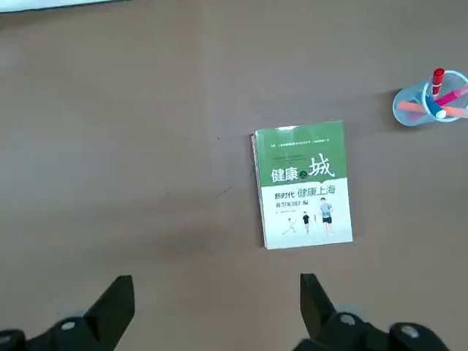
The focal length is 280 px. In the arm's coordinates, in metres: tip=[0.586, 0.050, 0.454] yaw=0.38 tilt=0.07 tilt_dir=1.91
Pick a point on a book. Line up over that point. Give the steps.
Book: at (300, 160)
Going straight down, the gripper lands at: (231, 193)
Offset right in the picture ≈ 0.137 m
Offset up in the picture ≈ 0.068 m
Picture right, in the arm's axes = (cos(yaw), sin(yaw)) = (cos(0.38), sin(0.38)) = (0.929, 0.371)
Picture up, in the arm's axes = (-sin(yaw), cos(yaw)) = (-0.371, 0.929)
Move = offset right · picture right + offset up · picture up = 0.137 · (0.929, 0.371) + 0.068 · (-0.371, 0.929) = (0.102, 0.114) m
Target = tip + move = (0.586, 0.050) + (0.102, 0.114) = (0.688, 0.164) m
Length of the move = √(0.102² + 0.114²) = 0.153 m
Lined up before moving (within 0.02 m)? 0.153 ≥ 0.02, so no
